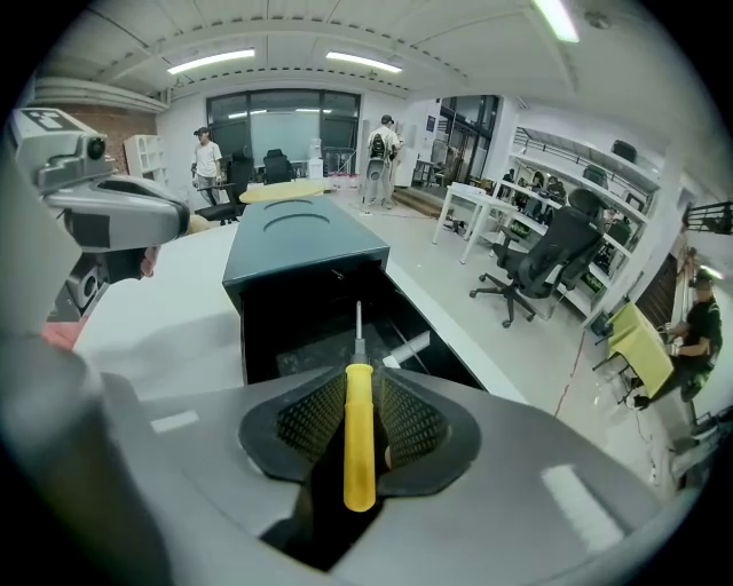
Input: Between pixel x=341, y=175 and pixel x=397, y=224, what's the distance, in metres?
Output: The actual distance between pixel x=341, y=175 and pixel x=397, y=224 is close to 2.64 metres.
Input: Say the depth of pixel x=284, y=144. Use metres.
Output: Pixel x=284, y=144 is at a depth of 3.42 metres.
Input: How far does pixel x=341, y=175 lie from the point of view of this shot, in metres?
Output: The scene depth at pixel x=341, y=175 is 4.04 metres.
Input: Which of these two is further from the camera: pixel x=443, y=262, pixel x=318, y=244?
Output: Between pixel x=443, y=262 and pixel x=318, y=244, the one lying at greater depth is pixel x=443, y=262.
